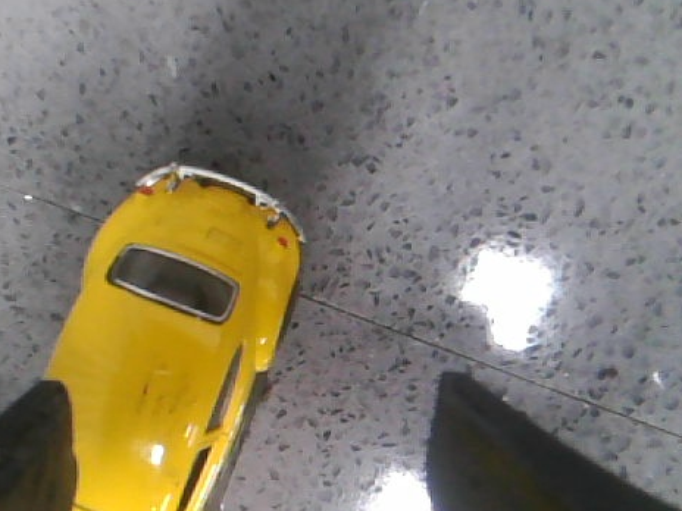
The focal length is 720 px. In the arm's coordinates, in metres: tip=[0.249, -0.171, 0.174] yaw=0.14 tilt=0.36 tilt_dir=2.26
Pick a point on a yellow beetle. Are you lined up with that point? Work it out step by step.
Yellow beetle: pixel (177, 320)
Spot straight below the gripper: (280, 388)
Error right in the picture: about -0.017 m
Error up in the picture: about 0.020 m
Picture right, in the arm's axes = (cos(yaw), sin(yaw)) = (cos(0.14), sin(0.14)) = (0.990, 0.140)
Picture up, in the arm's axes = (-sin(yaw), cos(yaw)) = (-0.140, 0.990)
Move = error right * picture right + error up * picture up = -0.017 * (0.990, 0.140) + 0.020 * (-0.140, 0.990) = (-0.020, 0.017) m
New position = tip + move = (0.249, -0.171) + (-0.020, 0.017) = (0.229, -0.154) m
Length of the move = sqrt((-0.020)^2 + 0.017^2) = 0.026 m
Lined up (within 0.02 m)? 0.026 >= 0.02, so no
